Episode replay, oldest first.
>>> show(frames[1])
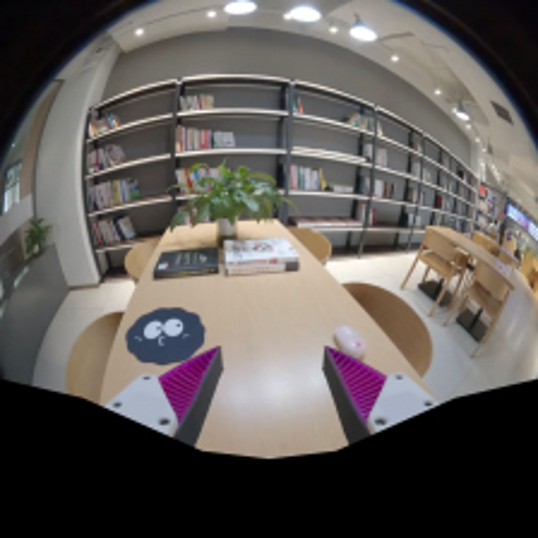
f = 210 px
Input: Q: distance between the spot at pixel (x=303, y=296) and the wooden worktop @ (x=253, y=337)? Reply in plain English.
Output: Close to 8.8 inches.
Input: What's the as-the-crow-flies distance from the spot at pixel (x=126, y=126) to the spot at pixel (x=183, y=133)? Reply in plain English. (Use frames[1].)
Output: About 25.7 inches.
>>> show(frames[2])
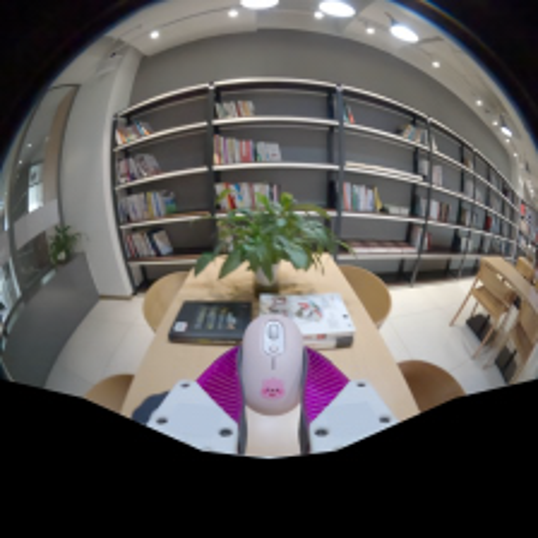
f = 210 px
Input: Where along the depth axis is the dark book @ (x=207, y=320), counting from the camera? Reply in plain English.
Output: About 23.9 inches from the camera.
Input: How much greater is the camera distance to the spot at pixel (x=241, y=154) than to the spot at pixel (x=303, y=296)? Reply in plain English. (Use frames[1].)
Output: Approximately 55.1 inches.
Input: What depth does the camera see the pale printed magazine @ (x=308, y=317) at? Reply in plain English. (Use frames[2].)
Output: The camera is 22.8 inches from the pale printed magazine @ (x=308, y=317).
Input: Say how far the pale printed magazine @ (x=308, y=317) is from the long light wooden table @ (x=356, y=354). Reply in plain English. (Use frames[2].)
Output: Just about 6.8 inches.
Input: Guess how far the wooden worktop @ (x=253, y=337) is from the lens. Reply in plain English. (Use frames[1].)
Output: About 18.8 inches.
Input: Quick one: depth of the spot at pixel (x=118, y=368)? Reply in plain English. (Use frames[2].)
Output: The spot at pixel (x=118, y=368) sits about 46.9 inches away.
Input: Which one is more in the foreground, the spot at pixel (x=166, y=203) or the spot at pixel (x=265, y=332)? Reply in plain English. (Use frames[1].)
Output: The spot at pixel (x=265, y=332) is closer to the camera.
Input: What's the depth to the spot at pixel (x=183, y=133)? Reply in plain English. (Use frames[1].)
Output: Approximately 62.3 inches.
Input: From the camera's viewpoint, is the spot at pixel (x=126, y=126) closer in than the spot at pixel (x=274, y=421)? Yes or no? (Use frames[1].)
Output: no
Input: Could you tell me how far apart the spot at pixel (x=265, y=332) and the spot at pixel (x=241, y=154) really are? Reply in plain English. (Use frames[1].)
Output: Roughly 82.2 inches.
